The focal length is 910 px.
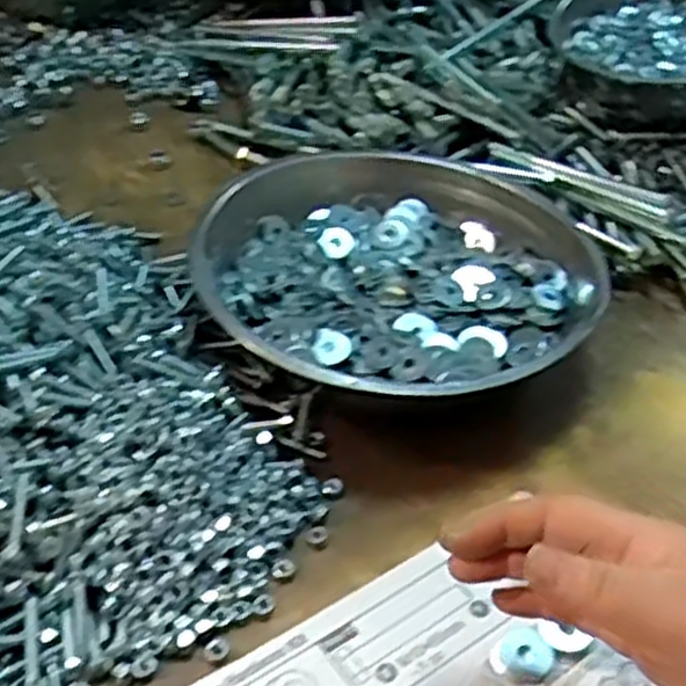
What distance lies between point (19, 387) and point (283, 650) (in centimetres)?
18.3

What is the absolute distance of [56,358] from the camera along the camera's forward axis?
1.533 ft

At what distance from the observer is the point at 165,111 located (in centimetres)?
83.0

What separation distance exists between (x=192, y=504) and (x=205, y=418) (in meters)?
0.056

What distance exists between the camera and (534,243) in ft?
2.115

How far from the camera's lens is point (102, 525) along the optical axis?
17.21 inches

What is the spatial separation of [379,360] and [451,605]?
177 mm

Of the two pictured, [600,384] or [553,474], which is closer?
[553,474]

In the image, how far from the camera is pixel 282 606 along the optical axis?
0.442 m

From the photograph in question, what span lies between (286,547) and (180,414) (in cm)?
9.2

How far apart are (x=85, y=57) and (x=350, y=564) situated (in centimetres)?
62.0

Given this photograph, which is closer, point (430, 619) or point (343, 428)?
point (430, 619)

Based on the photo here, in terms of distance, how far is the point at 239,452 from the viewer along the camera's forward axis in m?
0.482

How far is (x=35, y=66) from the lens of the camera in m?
0.863

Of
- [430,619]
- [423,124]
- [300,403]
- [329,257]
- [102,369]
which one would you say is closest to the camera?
[430,619]

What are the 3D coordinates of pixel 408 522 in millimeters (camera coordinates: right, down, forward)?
(35, 97, 485)

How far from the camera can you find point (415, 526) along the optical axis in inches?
18.94

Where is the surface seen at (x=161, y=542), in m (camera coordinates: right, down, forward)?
(-0.087, 0.096, 0.434)

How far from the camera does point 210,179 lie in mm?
740

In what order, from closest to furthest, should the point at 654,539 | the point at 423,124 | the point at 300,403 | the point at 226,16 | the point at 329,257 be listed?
1. the point at 654,539
2. the point at 300,403
3. the point at 329,257
4. the point at 423,124
5. the point at 226,16

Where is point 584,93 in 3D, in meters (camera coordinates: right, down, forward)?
(0.201, -0.207, 0.761)

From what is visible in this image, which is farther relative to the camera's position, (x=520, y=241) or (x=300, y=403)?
(x=520, y=241)

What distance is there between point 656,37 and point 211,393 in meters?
0.531
